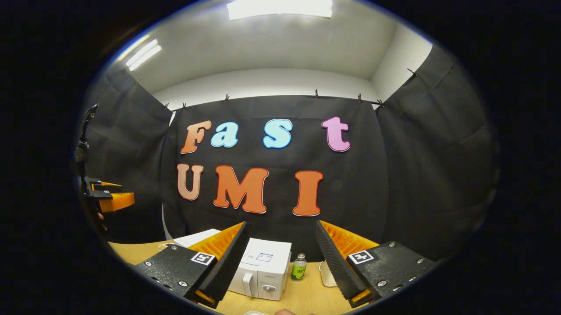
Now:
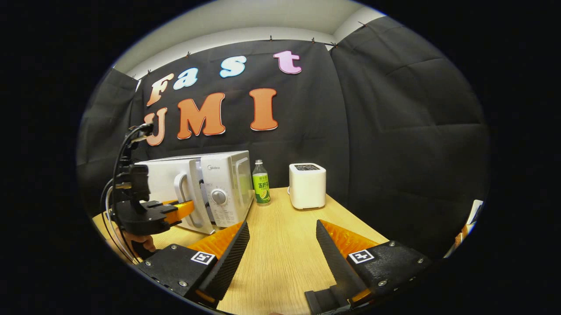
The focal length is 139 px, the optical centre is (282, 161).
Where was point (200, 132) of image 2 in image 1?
[239, 206]
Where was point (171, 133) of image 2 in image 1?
[207, 197]
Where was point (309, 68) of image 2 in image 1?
[356, 142]
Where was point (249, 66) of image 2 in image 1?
[295, 136]
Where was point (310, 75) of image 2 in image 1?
[358, 151]
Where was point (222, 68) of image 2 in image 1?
[266, 133]
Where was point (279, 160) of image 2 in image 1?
[316, 243]
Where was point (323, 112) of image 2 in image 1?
[367, 196]
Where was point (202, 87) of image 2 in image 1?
[243, 153]
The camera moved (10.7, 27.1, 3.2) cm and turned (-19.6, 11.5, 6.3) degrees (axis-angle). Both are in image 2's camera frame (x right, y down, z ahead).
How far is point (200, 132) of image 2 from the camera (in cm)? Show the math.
In image 1: (239, 206)
Lens distortion: too large to triangulate
Depth by eye ≈ 71.2 cm
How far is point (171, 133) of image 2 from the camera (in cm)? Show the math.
In image 1: (207, 197)
Lens distortion: too large to triangulate
Depth by eye ≈ 68.7 cm
